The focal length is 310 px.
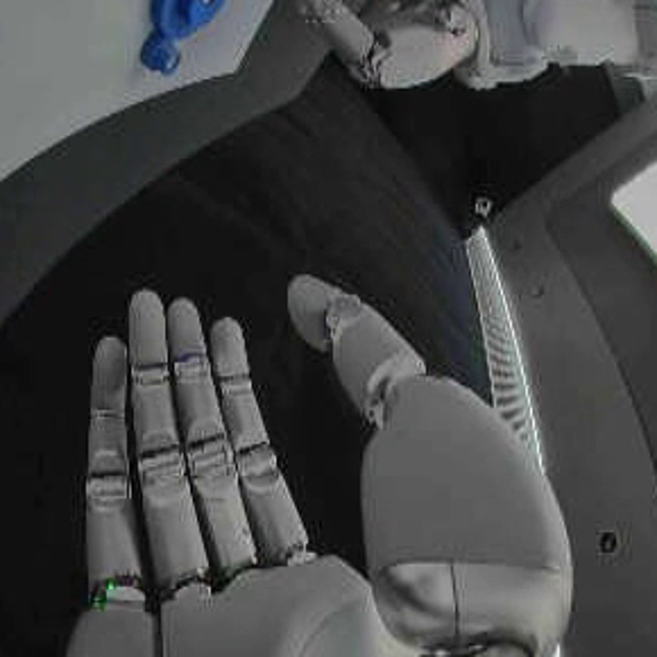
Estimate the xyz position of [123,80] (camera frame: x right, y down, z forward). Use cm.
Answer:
(-12.7, -13.2, 14.7)

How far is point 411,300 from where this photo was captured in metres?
1.416

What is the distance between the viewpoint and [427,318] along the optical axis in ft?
4.871

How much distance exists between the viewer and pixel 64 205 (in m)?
0.170

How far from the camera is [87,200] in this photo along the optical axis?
19.8 centimetres

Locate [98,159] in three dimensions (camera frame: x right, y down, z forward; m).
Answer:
(-0.173, -0.111, 0.184)

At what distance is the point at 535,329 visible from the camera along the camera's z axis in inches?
75.83

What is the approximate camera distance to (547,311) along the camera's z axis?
1915 millimetres

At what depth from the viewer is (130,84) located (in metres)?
0.156

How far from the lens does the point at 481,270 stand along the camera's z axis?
267.1cm

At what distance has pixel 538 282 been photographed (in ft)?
6.880

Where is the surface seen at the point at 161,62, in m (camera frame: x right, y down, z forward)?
(-0.102, -0.140, 0.153)
